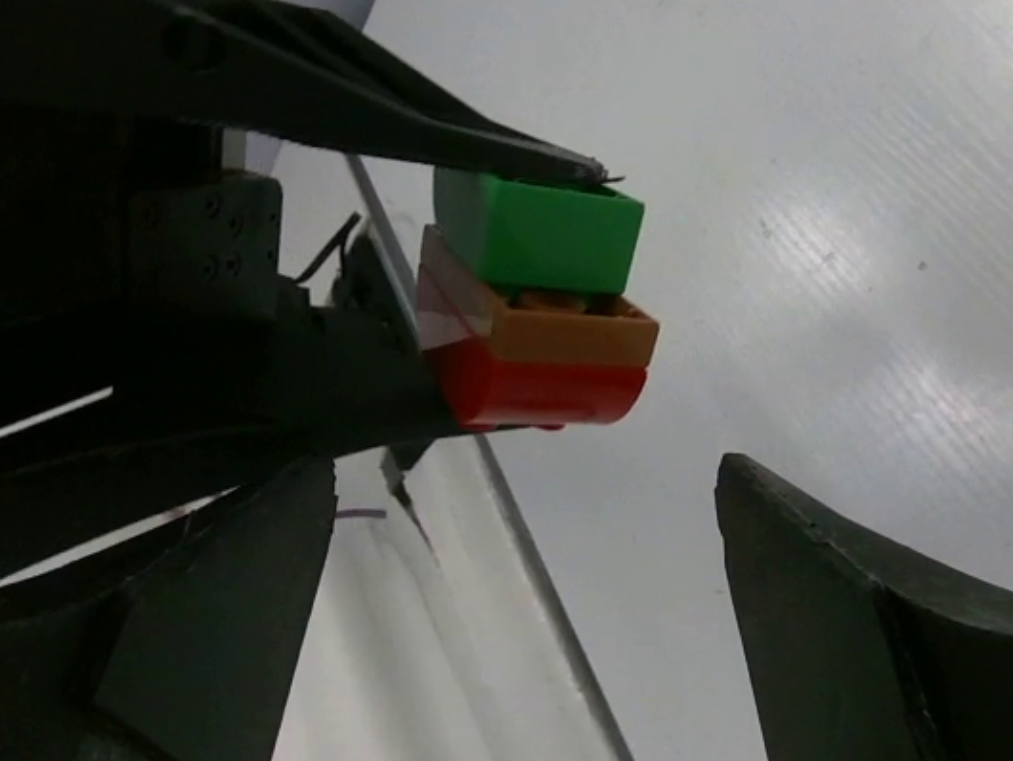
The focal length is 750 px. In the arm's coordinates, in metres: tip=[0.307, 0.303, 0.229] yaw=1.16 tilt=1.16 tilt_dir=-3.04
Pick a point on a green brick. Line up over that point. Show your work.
Green brick: pixel (524, 234)
Spot straight below the gripper: (952, 440)
Offset right in the picture ≈ 0.007 m (measured parallel to the ground, though from here the point appears left of the landing spot)
Offset up in the picture ≈ 0.044 m
Picture right, in the arm's axes = (cos(yaw), sin(yaw)) = (cos(1.16), sin(1.16)) = (0.399, 0.917)
Picture up, in the arm's axes = (-sin(yaw), cos(yaw)) = (-0.917, 0.399)
Move = offset right * picture right + offset up * picture up = 0.007 * (0.399, 0.917) + 0.044 * (-0.917, 0.399) = (-0.038, 0.024) m
Target = tip + move = (0.307, 0.303) + (-0.038, 0.024) = (0.269, 0.327) m
Length of the move = sqrt((-0.038)^2 + 0.024^2) = 0.045 m
Already lined up (within 0.02 m)? 0.045 >= 0.02, so no
